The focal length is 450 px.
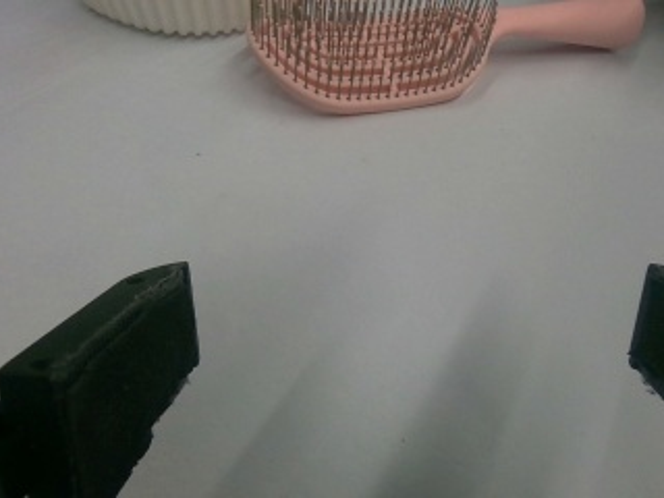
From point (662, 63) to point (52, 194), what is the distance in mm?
335

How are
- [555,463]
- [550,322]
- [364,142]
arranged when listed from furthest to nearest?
[364,142] → [550,322] → [555,463]

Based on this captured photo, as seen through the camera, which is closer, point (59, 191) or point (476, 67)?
point (59, 191)

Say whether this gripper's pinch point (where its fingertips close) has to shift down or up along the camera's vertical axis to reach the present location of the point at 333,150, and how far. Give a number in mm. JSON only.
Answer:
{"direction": "up", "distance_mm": 50}

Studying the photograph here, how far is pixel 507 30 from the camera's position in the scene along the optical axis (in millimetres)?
229

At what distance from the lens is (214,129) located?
0.650 feet

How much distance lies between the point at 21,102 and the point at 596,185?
251 millimetres

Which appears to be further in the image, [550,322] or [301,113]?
[301,113]

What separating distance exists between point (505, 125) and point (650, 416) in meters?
0.140

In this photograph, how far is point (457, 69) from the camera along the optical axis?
0.710 feet

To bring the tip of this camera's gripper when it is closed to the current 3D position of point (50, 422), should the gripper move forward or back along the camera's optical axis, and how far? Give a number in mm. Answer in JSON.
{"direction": "back", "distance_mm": 56}

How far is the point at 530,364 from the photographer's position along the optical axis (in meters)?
0.142

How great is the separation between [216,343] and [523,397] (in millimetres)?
96

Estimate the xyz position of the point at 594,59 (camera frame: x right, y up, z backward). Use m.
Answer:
(0.159, 0.115, -0.258)

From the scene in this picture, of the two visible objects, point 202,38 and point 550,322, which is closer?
point 550,322

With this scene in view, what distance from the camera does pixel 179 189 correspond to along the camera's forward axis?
17.7 cm

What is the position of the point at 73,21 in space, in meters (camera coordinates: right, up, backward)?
(-0.129, 0.114, -0.237)

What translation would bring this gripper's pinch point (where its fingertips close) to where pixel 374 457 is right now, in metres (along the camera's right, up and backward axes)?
(-0.008, -0.050, -0.012)

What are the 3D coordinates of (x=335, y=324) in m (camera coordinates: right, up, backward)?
(0.001, -0.025, -0.147)

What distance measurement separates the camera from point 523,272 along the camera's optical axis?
0.163m

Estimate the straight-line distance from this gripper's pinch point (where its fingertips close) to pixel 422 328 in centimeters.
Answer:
4.1

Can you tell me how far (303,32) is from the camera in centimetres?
22.0

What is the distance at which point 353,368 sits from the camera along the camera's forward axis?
0.138 metres

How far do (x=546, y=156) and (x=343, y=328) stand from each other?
0.131 m

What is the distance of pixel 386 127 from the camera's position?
20.7 cm

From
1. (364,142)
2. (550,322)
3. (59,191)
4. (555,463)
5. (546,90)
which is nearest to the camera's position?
(555,463)

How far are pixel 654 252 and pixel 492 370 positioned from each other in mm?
95
